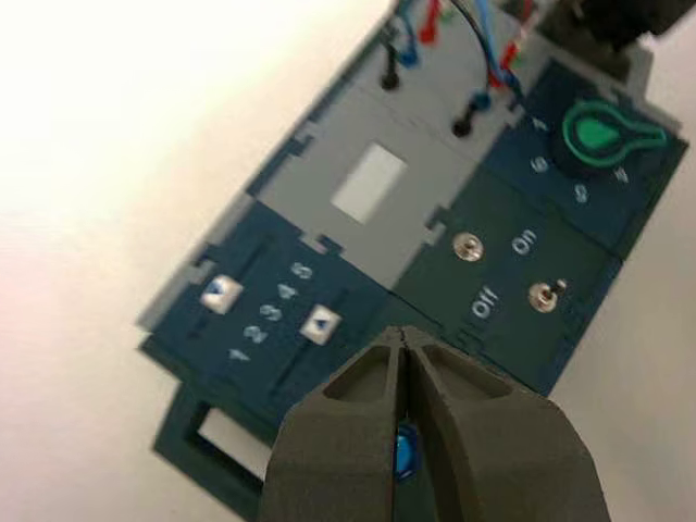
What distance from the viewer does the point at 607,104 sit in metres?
0.280

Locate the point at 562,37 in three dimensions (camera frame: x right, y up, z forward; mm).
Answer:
(149, 155, 317)

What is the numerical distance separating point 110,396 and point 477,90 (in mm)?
327

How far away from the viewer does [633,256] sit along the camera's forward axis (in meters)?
0.320

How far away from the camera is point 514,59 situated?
0.311 meters

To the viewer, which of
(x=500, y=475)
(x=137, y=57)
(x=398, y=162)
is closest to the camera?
(x=500, y=475)

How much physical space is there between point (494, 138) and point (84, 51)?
13.50 inches

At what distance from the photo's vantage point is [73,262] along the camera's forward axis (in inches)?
14.12

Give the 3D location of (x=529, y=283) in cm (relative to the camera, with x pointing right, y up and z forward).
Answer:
(10.9, -1.3, 27.7)

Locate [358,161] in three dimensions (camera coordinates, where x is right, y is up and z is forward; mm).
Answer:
(7, 62, 296)

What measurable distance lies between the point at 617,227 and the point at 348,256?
16.8 cm

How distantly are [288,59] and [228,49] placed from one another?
0.051 m

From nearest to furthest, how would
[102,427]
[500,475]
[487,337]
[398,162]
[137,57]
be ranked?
[500,475], [487,337], [398,162], [102,427], [137,57]

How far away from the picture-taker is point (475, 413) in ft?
0.274

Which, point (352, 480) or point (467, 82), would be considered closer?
point (352, 480)

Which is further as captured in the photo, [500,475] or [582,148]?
[582,148]

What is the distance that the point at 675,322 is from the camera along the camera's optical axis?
0.308m

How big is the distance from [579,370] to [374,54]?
248mm

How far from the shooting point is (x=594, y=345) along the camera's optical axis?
0.997 feet

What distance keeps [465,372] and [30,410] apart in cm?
34.5

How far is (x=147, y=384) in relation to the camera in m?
0.335

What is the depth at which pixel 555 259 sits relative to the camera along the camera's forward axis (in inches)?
11.03
